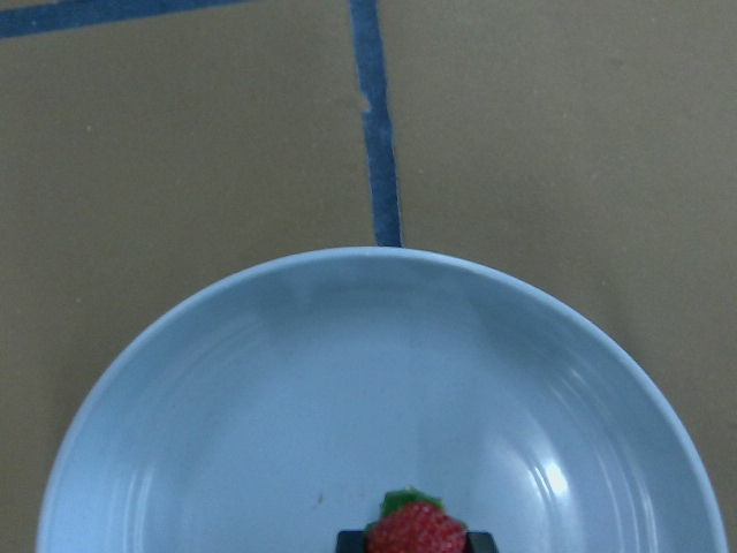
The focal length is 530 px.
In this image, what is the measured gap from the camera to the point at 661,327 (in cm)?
17.1

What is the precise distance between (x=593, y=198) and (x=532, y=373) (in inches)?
2.35

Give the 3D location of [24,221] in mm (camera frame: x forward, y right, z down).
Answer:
(183, -119, -18)

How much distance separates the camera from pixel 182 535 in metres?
0.174

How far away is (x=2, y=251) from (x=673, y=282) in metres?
0.225

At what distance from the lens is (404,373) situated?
0.171m

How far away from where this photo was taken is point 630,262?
171mm

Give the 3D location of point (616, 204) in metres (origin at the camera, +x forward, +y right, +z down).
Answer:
(0.171, 0.079, -0.023)

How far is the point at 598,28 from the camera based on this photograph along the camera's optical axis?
6.74 inches

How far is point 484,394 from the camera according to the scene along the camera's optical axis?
17.0 cm

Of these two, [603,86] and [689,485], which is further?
[603,86]

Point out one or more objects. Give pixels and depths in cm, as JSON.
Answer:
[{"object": "strawberry", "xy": [416, 532], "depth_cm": 13.5}]

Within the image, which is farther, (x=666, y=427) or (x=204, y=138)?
(x=204, y=138)

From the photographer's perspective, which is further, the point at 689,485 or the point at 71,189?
the point at 71,189

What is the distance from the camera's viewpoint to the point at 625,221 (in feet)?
0.562

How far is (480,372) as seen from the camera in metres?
0.170

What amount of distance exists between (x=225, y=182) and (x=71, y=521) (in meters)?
0.114

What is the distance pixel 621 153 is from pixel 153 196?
155mm
